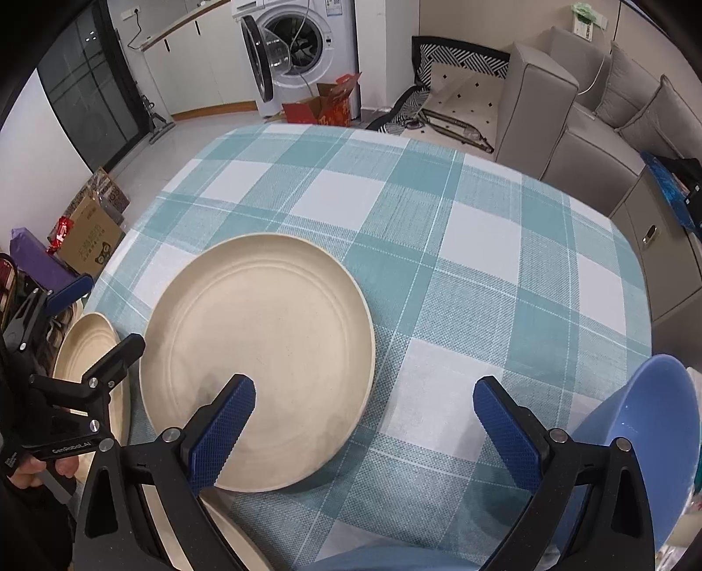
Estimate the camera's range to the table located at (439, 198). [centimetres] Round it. 25cm
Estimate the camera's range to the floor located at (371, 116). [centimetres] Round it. 105cm
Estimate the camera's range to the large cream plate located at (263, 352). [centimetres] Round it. 20cm
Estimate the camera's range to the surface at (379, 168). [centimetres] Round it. 28cm
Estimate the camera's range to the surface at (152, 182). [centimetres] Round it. 110cm
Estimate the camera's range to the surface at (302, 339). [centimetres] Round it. 20cm
